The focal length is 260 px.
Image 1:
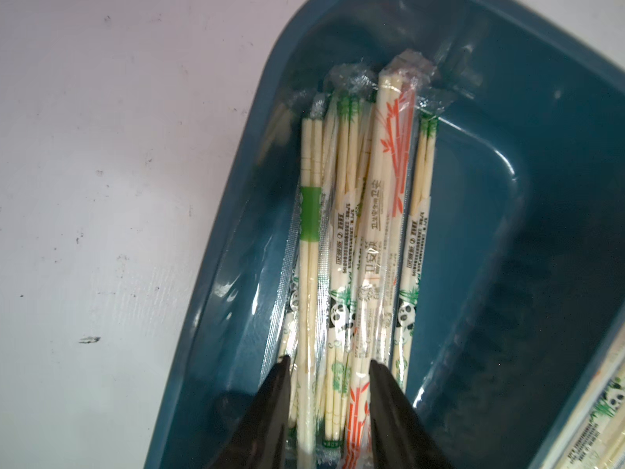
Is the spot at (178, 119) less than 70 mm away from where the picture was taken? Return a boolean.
False
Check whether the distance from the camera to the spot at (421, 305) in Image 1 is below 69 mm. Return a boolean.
False
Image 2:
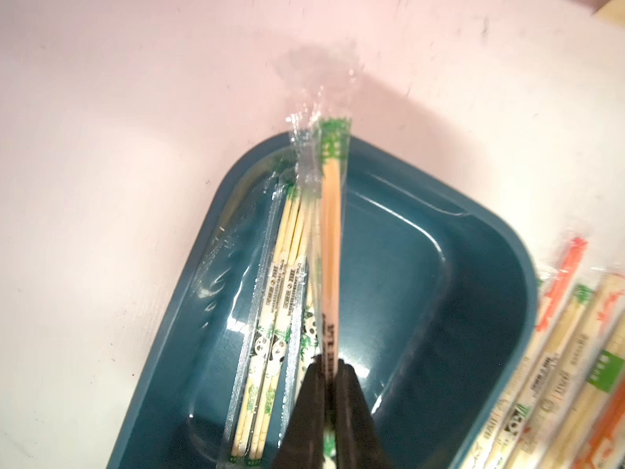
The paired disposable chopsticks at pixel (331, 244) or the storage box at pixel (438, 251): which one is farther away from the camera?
The storage box.
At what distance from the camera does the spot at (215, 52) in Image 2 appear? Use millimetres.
Approx. 168 mm.
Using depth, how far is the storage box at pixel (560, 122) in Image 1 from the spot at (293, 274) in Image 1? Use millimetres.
Approx. 144 mm.
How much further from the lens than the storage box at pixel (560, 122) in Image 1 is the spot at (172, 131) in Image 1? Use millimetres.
Approx. 33 mm.
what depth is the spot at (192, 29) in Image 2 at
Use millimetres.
Approx. 167 mm.
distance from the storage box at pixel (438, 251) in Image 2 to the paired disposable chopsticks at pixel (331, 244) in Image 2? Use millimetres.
Approx. 122 mm.
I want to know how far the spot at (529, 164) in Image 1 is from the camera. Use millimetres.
Approx. 139 mm.
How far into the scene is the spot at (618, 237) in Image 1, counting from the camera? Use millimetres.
Approx. 105 mm.
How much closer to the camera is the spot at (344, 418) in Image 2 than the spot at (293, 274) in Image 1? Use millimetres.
89 mm.
